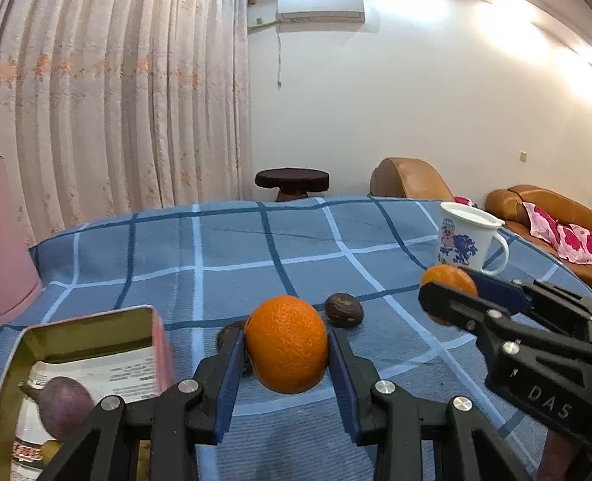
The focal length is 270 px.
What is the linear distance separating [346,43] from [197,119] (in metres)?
1.568

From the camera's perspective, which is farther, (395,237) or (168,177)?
(168,177)

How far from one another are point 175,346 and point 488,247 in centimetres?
40.0

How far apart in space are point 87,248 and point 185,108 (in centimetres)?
152.0

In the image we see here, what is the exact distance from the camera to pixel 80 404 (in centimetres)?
10.2

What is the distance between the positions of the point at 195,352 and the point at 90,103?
1243mm

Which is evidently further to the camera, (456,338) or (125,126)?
(125,126)

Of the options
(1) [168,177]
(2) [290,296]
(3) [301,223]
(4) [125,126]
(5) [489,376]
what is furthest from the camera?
(1) [168,177]

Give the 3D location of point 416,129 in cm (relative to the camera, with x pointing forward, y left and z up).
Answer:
(218.7, -113.6, 106.4)

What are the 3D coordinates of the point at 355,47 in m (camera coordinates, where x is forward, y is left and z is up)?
(1.988, -0.574, 1.834)

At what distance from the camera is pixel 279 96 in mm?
2337

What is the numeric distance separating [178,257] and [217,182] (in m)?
1.859

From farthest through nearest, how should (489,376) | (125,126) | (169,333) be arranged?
(125,126)
(169,333)
(489,376)

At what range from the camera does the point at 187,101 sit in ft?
4.893

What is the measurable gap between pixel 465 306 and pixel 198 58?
6.781ft

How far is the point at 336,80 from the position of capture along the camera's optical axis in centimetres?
217.7

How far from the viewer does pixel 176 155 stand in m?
1.495

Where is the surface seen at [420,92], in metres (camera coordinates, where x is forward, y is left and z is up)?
(2.029, -1.162, 1.409)

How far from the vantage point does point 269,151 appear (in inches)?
100.42

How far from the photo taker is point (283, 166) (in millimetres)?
2590

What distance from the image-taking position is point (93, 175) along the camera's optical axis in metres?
0.925

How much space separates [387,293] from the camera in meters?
0.300

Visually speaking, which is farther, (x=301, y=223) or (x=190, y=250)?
(x=301, y=223)
